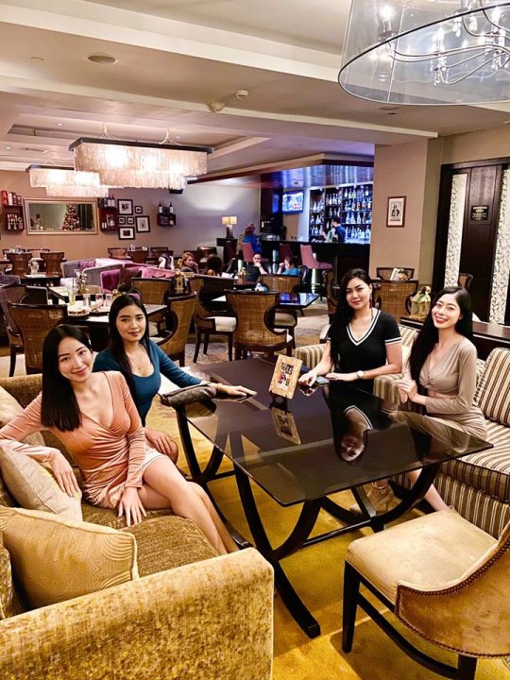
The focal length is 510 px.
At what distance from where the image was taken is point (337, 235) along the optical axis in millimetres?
11336

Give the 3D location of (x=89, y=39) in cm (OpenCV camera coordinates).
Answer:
(-111, -202, 340)

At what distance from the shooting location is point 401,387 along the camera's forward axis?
108 inches

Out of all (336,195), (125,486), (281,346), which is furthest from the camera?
(336,195)

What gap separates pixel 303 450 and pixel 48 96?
435cm

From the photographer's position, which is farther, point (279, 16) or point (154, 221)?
point (154, 221)

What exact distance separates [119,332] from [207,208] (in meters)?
13.2

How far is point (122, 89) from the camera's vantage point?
4.71 m

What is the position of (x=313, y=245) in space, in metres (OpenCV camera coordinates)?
(1.22, -2.00, 10.66)

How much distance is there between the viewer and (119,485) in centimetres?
204

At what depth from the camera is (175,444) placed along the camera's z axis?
99.8 inches

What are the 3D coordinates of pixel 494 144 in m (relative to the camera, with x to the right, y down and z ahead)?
(3.17, -2.58, 6.68)

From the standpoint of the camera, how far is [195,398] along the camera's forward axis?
2508 millimetres

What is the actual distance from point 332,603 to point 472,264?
245 inches

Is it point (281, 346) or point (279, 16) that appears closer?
point (279, 16)

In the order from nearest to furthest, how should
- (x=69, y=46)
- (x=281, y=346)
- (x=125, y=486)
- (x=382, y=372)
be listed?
1. (x=125, y=486)
2. (x=382, y=372)
3. (x=69, y=46)
4. (x=281, y=346)

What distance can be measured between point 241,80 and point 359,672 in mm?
4296

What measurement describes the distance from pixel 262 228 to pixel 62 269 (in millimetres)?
6448

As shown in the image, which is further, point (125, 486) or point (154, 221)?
point (154, 221)

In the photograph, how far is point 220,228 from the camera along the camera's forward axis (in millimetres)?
15312

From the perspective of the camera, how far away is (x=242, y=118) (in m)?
5.69

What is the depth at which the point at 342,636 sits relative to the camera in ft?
6.20

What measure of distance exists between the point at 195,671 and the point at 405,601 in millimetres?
692
